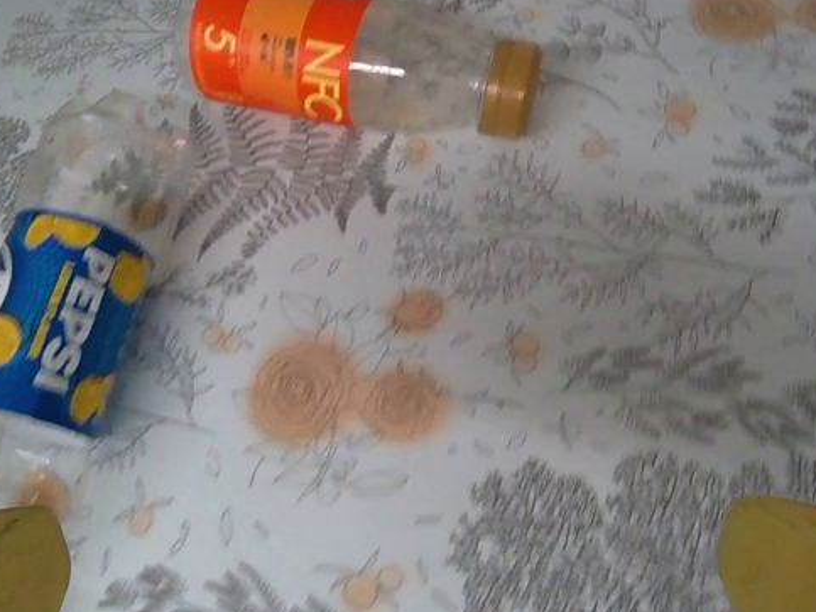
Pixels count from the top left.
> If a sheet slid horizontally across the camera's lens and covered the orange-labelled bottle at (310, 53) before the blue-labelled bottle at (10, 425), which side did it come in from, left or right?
Right.
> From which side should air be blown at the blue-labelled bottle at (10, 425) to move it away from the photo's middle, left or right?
Right.
